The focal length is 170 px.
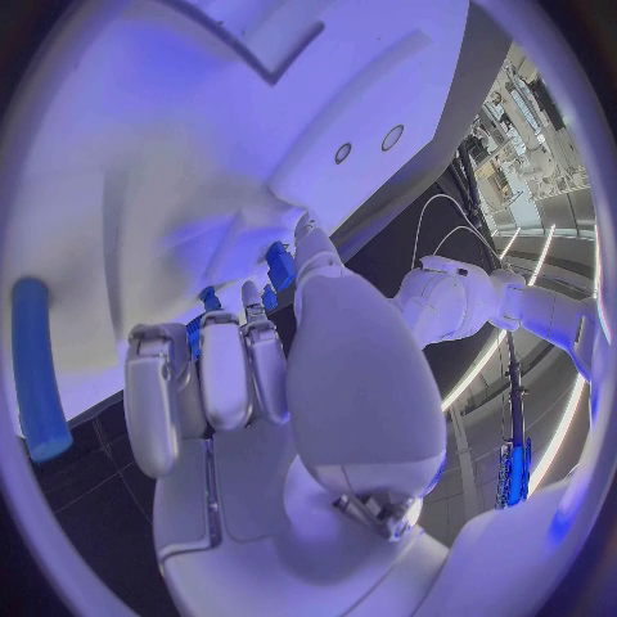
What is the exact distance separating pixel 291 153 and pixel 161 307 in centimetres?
11.5

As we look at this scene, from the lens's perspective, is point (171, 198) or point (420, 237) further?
point (420, 237)

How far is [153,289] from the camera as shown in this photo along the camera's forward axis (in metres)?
0.08

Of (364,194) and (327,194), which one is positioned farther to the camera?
(364,194)

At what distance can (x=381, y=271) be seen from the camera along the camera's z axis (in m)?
0.61

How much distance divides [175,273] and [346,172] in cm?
12.9

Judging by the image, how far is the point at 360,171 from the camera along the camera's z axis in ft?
0.40

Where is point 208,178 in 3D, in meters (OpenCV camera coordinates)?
(-0.038, -0.043, 0.058)

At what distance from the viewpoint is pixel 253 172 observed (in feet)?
0.23

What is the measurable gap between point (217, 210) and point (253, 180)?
0.070 ft

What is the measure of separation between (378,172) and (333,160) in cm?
8.5

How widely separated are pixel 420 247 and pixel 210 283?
0.69 meters

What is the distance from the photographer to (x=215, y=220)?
80 mm

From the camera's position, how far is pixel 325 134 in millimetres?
69

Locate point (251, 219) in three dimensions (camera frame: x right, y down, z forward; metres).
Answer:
(-0.030, -0.043, 0.096)

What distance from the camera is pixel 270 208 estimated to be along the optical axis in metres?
0.10

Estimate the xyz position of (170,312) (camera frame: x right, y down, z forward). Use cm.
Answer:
(-10.3, 0.3, 11.2)

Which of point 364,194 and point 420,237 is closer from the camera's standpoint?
point 364,194

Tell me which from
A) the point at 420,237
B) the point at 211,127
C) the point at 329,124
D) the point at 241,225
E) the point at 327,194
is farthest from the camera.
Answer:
the point at 420,237

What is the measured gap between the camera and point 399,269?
588 millimetres

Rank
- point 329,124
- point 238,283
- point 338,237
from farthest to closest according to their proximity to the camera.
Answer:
point 338,237 > point 238,283 > point 329,124

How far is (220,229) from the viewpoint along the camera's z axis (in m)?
0.09
